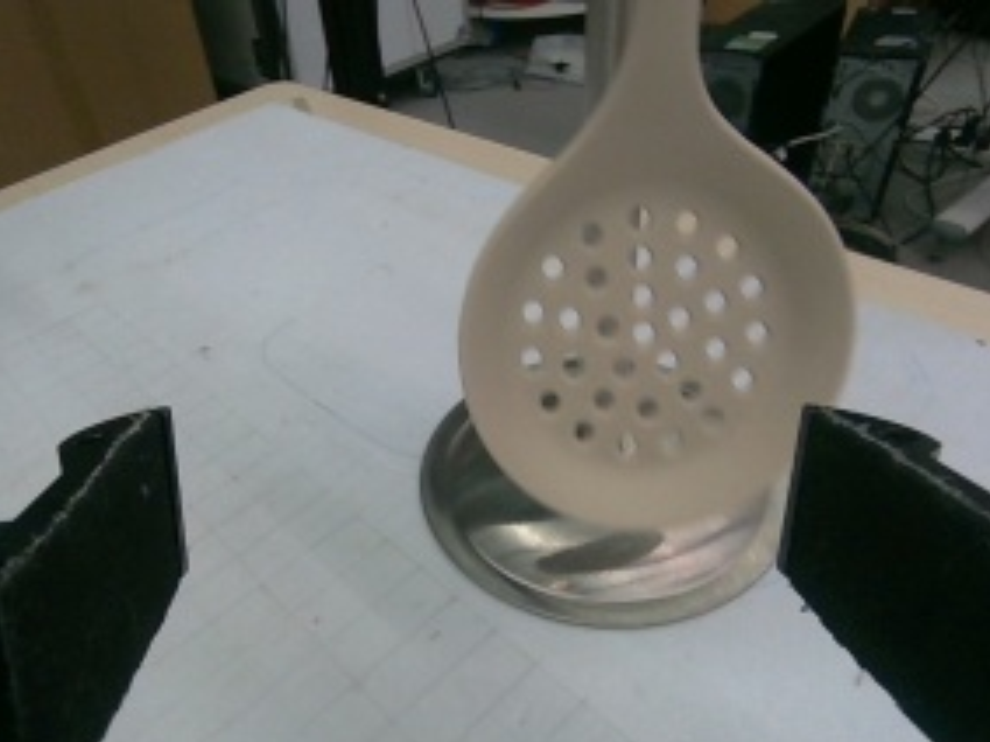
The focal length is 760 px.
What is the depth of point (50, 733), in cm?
6.9
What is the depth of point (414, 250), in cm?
47.1
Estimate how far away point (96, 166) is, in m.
0.69
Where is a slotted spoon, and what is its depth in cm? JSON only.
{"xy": [655, 323], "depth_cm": 19.8}
